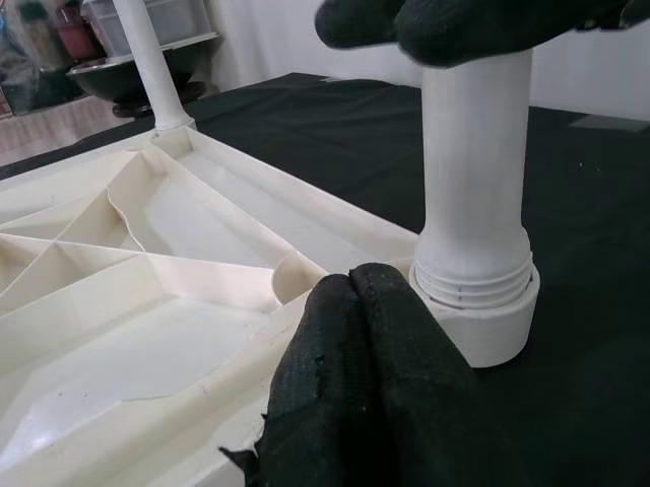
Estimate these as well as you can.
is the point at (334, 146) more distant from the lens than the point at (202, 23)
no
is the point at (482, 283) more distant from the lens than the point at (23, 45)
no
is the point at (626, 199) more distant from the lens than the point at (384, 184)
no
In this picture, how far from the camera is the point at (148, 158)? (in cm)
about 47.5 cm
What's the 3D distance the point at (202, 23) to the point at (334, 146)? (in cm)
about 71.1 cm
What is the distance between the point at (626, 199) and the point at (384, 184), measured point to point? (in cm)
about 19.1 cm
